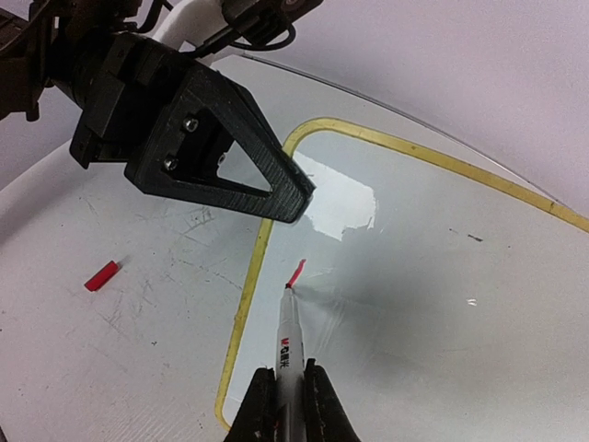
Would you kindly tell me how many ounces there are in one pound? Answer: 16 ounces
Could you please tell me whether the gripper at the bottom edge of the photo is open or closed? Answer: It is closed around a white marker.
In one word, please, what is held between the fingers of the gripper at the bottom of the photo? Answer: Marker
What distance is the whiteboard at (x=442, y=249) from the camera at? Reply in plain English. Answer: Seen from the camera, the whiteboard at (x=442, y=249) lies at a depth of 0.126 meters.
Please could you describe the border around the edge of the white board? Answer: The board has a yellow border with a rounded corner.
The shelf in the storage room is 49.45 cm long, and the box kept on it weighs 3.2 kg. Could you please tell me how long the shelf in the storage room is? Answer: 49.45 cm
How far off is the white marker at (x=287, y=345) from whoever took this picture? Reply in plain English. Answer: From the viewpoint of this photo, the white marker at (x=287, y=345) is 0.104 meters away.
